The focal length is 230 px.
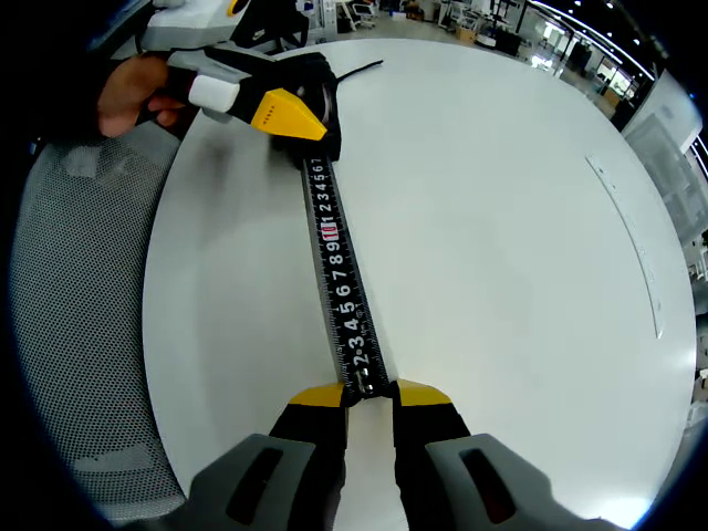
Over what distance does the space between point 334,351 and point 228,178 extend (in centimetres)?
18.0

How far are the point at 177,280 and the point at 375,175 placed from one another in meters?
0.186

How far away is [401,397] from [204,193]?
0.229 metres

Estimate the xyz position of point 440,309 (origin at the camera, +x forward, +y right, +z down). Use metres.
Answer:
(0.142, 0.050, 0.024)

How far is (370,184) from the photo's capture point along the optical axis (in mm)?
174

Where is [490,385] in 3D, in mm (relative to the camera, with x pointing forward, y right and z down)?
(124, 84, 75)

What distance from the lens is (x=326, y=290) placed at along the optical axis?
0.127 m

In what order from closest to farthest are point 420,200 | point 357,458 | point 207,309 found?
point 357,458
point 207,309
point 420,200

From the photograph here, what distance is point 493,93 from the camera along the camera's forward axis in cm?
25.0

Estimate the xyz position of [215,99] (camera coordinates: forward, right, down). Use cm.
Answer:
(9.9, -9.6, -11.3)

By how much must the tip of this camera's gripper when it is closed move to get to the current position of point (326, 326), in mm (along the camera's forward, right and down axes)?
(13, -26, -28)

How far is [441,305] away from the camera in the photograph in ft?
0.468

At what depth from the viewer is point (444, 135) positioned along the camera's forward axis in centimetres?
19.8

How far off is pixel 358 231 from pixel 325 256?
3.7 centimetres

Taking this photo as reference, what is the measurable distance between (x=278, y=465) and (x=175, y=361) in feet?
0.479

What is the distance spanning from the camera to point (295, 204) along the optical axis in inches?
6.63

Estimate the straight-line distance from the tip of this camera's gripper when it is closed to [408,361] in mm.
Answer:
26

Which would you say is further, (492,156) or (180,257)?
(492,156)

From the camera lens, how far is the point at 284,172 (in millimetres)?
180

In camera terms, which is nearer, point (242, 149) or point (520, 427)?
point (520, 427)

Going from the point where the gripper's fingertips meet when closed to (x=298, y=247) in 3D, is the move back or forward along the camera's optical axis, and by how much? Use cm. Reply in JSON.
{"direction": "forward", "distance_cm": 3.1}

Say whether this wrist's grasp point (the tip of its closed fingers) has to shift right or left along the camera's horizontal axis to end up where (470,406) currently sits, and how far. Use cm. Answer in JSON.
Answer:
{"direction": "right", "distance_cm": 6.5}

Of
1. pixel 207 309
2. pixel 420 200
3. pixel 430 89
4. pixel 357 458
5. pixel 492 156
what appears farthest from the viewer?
pixel 430 89

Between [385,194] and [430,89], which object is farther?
[430,89]

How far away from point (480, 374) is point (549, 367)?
6.6 centimetres

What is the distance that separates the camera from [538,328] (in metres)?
0.135

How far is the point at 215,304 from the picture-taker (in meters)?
0.143
